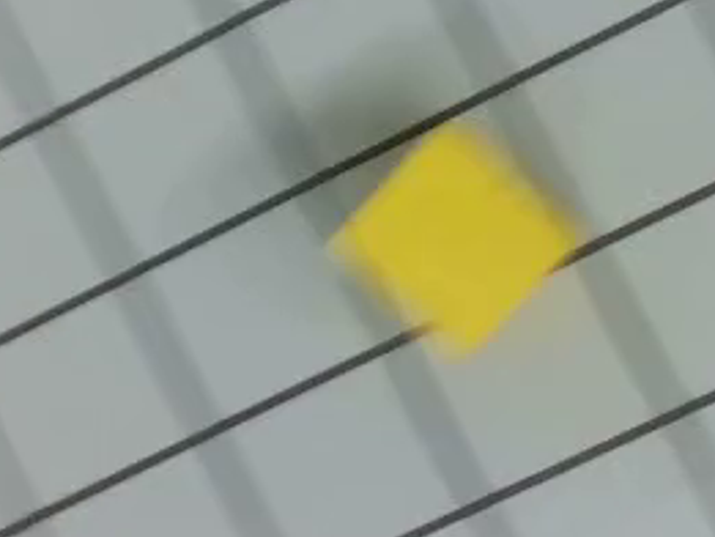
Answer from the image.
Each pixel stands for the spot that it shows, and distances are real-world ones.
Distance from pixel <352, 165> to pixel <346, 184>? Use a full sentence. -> As the crow flies, pixel <346, 184> to pixel <352, 165> is 0.4 centimeters.
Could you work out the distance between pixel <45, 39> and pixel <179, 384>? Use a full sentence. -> distance from pixel <45, 39> to pixel <179, 384> is roughly 8.3 centimeters
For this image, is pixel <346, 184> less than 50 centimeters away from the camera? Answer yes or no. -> Yes.
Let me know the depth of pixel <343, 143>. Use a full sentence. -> The z-distance from the camera to pixel <343, 143> is 36.2 centimeters.
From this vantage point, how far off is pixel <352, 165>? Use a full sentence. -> Measured from the camera, pixel <352, 165> is 36.2 centimeters away.
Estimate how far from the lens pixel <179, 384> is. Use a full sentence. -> The depth of pixel <179, 384> is 37.0 centimeters.
